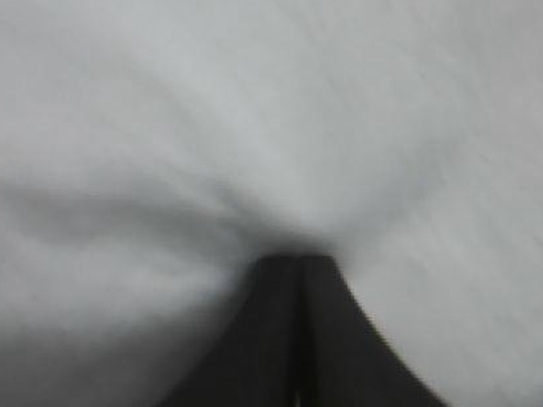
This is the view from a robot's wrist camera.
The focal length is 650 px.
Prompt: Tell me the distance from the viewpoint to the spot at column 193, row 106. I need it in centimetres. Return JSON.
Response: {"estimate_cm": 10.9}

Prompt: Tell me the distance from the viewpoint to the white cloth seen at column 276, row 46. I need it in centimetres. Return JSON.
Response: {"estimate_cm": 11.8}

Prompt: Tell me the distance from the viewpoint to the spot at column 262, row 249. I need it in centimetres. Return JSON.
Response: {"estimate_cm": 11.9}

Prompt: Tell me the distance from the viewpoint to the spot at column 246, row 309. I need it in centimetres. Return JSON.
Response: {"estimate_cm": 9.8}

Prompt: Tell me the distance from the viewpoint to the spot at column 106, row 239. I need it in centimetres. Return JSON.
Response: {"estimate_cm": 10.9}

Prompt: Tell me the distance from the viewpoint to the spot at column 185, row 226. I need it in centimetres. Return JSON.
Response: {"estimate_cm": 11.2}

